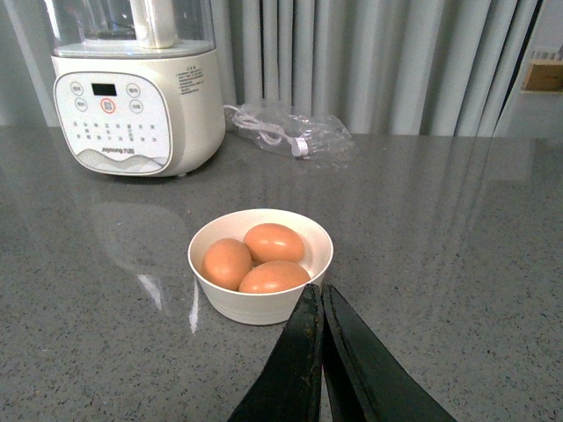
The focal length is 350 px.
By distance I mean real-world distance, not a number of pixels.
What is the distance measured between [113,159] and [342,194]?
12.20 inches

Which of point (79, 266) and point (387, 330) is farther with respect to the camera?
point (79, 266)

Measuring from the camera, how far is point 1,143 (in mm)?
651

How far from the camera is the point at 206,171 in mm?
538

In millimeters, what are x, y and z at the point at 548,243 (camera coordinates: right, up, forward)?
(288, -31, 375)

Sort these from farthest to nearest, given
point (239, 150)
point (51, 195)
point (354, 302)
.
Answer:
point (239, 150) > point (51, 195) > point (354, 302)

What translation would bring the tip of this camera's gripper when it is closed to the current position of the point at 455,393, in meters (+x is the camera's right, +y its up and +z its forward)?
(0.106, -0.094, 0.127)

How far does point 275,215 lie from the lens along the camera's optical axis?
1.101 feet

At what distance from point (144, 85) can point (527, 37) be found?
638 millimetres

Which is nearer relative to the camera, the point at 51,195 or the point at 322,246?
the point at 322,246

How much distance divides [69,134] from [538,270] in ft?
1.850

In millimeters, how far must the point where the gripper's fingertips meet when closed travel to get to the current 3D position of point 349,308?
16

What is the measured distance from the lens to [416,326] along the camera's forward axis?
27.6 cm

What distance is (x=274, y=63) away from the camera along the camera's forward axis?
25.40 inches

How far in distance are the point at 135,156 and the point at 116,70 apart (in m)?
0.106

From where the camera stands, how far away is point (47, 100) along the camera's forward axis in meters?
0.713

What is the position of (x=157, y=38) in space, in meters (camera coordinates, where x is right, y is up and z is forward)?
(-0.150, 0.215, 0.421)

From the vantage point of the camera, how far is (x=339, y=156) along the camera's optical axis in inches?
22.87

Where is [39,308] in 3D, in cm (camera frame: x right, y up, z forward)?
(-20.4, -7.8, 29.1)

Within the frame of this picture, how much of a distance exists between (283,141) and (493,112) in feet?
1.386

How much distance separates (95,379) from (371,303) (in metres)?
0.215

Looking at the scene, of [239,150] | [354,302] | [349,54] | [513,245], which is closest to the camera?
[354,302]

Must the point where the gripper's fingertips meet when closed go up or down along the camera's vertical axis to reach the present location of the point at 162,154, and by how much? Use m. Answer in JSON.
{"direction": "up", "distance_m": 0.102}

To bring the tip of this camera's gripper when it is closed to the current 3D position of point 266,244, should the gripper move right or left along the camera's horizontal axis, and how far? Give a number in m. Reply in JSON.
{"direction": "left", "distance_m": 0.022}

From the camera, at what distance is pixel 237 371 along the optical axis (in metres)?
0.241

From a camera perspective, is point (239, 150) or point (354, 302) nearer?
point (354, 302)

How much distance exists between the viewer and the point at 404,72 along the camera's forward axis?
2.165ft
